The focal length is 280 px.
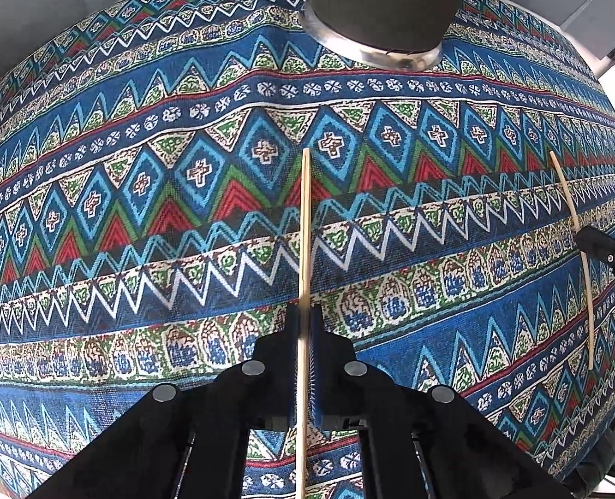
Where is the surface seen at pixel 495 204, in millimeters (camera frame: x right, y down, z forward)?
(121, -28, 153)

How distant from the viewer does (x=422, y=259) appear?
0.465 feet

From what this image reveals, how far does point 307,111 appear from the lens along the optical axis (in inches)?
5.98

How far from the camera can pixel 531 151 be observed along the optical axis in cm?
16.7

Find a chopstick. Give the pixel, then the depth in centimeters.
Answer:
(304, 229), 13.3 centimeters

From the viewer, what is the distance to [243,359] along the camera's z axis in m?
0.125

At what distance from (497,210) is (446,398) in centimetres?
13.9

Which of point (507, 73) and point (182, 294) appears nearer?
point (182, 294)

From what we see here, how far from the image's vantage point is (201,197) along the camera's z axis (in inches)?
5.39

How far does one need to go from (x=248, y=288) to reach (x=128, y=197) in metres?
0.086

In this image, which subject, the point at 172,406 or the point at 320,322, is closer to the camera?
the point at 172,406

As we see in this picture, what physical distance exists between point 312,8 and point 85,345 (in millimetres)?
272

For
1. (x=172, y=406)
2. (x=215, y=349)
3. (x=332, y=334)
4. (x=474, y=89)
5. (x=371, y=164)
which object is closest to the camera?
(x=172, y=406)

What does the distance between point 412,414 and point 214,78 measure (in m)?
0.199

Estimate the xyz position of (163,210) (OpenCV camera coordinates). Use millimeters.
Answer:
(-75, -20, 133)

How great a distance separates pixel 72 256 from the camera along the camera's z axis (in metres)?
0.123

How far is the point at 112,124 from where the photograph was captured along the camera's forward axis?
0.141 m

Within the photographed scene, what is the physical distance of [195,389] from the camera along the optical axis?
2.78 inches
